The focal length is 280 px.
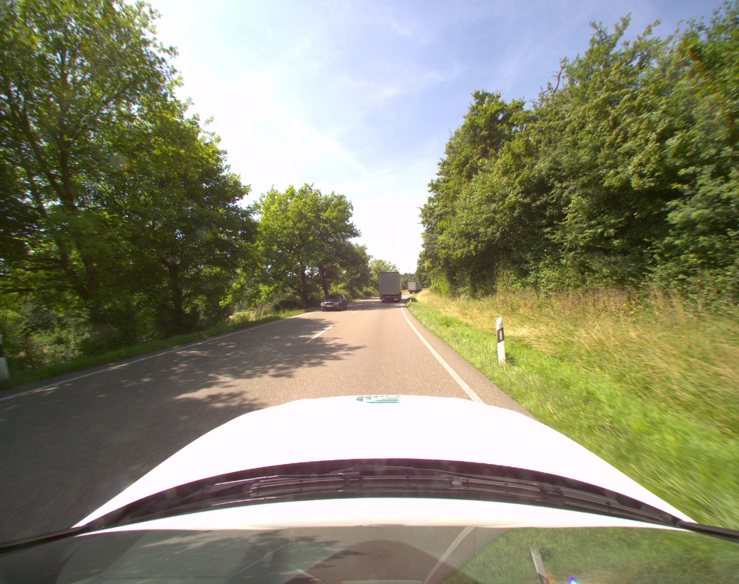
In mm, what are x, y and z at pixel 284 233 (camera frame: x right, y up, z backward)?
(-8195, 5114, -24987)

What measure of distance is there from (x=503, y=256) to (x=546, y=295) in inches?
185

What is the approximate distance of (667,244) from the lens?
6466 mm

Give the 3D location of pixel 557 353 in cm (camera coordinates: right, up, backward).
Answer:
(402, -137, -606)

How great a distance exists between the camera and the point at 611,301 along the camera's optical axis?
741 centimetres

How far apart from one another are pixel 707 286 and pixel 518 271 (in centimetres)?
836

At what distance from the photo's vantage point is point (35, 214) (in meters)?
7.02

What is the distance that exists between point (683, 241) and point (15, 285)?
1809 centimetres

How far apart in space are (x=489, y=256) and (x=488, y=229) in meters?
3.89

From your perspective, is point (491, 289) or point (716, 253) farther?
point (491, 289)

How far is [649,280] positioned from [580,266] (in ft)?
7.66

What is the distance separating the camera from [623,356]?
407 centimetres

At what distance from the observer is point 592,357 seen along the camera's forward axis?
5.20 meters

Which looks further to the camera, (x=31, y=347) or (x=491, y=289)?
(x=31, y=347)

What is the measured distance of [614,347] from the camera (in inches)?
199

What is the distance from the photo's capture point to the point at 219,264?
53.5 ft

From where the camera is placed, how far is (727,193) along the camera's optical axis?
4.92 metres

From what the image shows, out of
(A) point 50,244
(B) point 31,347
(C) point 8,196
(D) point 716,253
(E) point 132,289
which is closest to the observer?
(D) point 716,253

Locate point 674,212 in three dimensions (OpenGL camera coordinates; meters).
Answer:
(6.27, 1.60, -5.77)

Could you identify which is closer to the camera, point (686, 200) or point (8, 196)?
point (686, 200)

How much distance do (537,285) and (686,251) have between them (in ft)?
18.0

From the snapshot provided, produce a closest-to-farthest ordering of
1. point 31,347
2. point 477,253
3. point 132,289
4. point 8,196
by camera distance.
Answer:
point 8,196, point 132,289, point 477,253, point 31,347

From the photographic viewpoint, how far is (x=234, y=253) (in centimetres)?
1383
